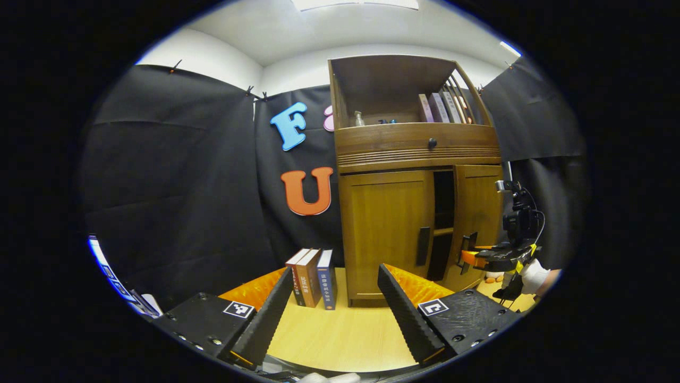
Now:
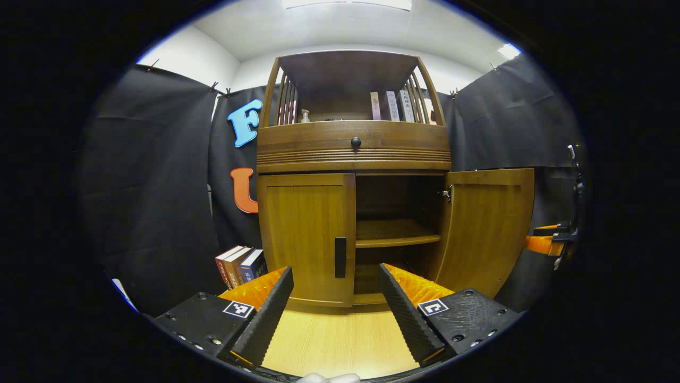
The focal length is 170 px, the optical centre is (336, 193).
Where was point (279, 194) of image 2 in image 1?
[364, 193]
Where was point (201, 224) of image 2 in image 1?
[252, 229]
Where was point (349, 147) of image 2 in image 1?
[426, 146]
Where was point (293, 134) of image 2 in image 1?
[373, 135]
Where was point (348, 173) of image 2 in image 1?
[428, 170]
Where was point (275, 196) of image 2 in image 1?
[360, 194]
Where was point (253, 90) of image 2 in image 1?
[292, 93]
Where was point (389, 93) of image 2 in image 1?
[435, 95]
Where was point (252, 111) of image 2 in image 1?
[296, 114]
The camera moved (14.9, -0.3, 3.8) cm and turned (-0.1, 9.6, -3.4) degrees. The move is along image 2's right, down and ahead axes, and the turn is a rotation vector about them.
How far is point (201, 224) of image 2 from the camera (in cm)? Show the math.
Same point in image 1: (252, 229)
Lens distortion: too large to triangulate
Estimated depth ≈ 73.3 cm
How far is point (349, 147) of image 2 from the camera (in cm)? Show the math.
Same point in image 1: (426, 146)
Lens distortion: too large to triangulate
Estimated depth ≈ 40.4 cm
